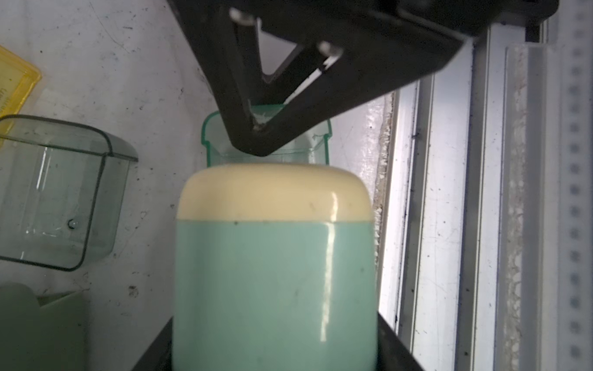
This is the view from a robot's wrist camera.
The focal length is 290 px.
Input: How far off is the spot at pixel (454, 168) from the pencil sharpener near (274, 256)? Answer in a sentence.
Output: A string stretched from the pencil sharpener near (274, 256) to the spot at pixel (454, 168) would measure 5.1 inches.
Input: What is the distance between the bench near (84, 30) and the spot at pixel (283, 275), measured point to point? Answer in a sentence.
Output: A string stretched from the bench near (84, 30) to the spot at pixel (283, 275) would measure 6.5 inches.
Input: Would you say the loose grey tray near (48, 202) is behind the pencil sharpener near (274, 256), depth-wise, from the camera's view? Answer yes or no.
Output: Yes
